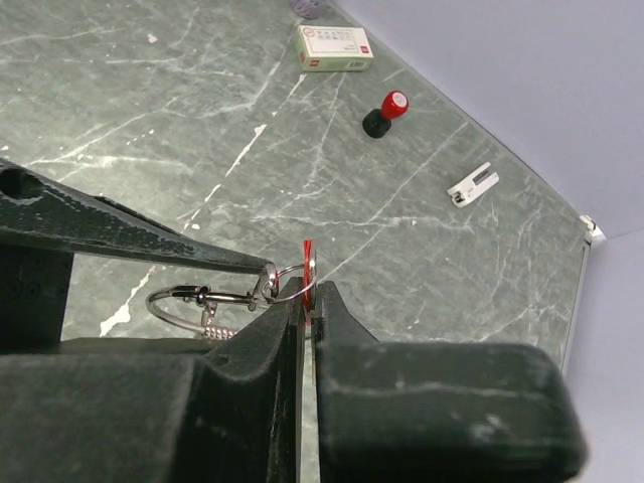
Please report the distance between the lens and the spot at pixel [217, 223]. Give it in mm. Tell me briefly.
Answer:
In camera coordinates, the spot at pixel [217, 223] has a depth of 478 mm.
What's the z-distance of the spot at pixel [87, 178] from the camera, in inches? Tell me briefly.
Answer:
The z-distance from the camera to the spot at pixel [87, 178] is 17.0 in.
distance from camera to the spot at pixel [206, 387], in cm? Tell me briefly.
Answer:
From the viewpoint of this photo, the spot at pixel [206, 387] is 3.5 cm away.
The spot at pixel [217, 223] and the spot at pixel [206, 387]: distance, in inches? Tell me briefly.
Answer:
Straight-line distance, the spot at pixel [217, 223] to the spot at pixel [206, 387]: 18.1 in.
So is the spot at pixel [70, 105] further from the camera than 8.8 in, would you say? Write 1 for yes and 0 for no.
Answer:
1
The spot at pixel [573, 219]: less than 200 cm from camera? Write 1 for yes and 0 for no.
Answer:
1
